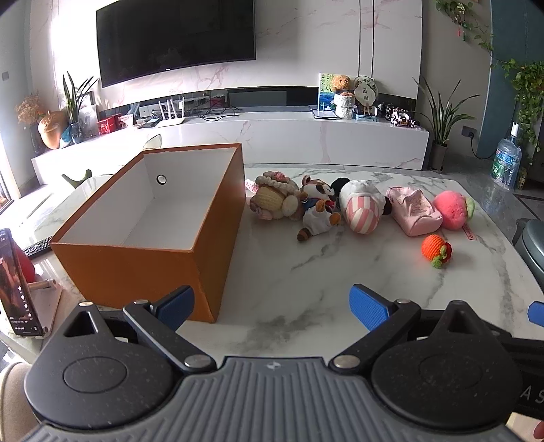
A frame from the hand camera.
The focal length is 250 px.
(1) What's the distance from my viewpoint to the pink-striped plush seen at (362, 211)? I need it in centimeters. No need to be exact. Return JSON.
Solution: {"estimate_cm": 37}
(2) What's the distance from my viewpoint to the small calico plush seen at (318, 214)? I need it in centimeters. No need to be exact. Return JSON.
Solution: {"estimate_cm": 39}
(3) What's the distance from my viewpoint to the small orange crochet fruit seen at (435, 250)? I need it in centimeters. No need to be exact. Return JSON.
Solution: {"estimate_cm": 34}
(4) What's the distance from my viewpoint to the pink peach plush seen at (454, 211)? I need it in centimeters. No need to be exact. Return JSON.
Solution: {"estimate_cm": 39}
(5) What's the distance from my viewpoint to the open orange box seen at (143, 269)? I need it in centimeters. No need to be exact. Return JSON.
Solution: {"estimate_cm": 24}
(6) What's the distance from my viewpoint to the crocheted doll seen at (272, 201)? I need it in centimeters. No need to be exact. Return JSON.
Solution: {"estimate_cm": 41}
